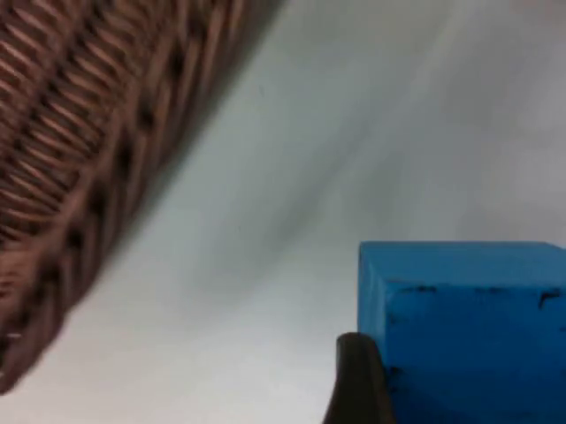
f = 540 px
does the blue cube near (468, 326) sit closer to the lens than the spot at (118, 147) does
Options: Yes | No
Yes
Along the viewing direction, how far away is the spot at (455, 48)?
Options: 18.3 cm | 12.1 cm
18.3 cm
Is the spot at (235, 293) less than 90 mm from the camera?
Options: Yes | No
No
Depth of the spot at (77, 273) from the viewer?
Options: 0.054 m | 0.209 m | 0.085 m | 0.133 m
0.133 m
